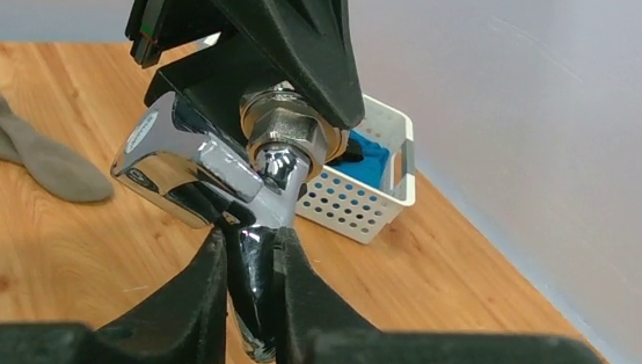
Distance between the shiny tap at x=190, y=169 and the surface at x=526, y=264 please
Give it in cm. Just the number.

66.8

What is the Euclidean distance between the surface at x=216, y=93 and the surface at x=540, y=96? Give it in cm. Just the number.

57.4

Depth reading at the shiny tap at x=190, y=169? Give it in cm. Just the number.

13.1

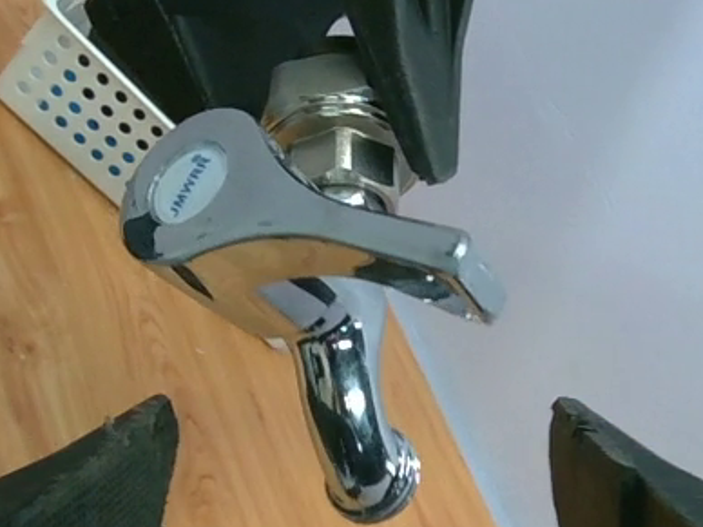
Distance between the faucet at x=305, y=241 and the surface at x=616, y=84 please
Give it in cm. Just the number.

66.6

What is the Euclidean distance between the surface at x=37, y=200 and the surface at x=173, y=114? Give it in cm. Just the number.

34.8

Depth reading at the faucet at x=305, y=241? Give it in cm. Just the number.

11.4

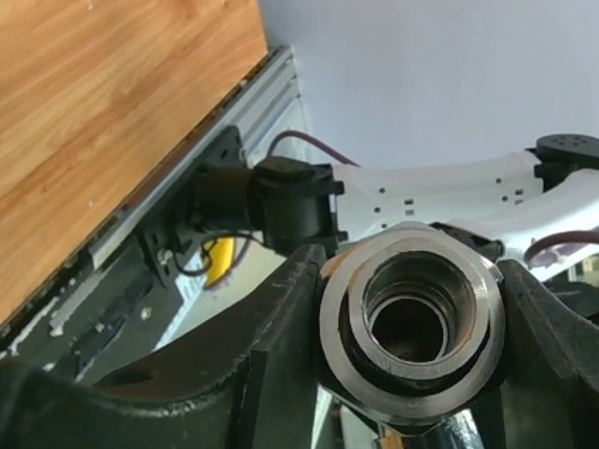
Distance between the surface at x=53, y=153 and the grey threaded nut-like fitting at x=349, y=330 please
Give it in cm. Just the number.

38.6

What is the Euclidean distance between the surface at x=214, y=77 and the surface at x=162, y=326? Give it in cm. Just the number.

25.9

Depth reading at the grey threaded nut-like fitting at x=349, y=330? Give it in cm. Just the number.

12.0

